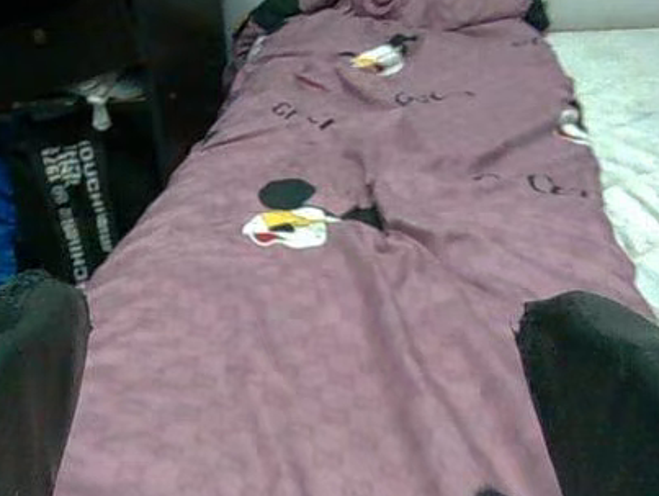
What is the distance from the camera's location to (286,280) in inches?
20.35

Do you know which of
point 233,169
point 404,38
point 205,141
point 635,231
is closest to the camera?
point 635,231

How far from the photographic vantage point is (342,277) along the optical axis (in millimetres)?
517

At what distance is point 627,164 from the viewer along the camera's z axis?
73.1cm

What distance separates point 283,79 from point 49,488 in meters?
0.878

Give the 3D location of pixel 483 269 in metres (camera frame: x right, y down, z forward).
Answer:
(0.110, 0.016, 0.500)

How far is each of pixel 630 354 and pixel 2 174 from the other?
4.331 feet

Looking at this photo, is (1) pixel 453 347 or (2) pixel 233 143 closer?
(1) pixel 453 347

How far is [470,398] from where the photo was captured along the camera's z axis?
385 mm

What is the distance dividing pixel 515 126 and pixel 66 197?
73.6 centimetres

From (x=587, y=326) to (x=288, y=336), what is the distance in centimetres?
37.4

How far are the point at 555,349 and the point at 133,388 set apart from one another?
1.173 ft

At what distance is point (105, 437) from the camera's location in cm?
37.0

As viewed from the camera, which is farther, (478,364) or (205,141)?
(205,141)

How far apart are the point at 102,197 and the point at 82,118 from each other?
0.135 m

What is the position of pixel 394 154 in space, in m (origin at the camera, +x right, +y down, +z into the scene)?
(0.065, -0.094, 0.697)

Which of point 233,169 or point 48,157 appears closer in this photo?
point 233,169

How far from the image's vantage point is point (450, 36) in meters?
1.061

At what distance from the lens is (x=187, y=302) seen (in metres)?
0.497

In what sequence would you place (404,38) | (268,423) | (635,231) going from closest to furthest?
1. (268,423)
2. (635,231)
3. (404,38)

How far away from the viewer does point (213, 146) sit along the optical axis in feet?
2.595

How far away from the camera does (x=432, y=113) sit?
792 millimetres

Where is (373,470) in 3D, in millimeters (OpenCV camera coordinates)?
(22, 115, 345)
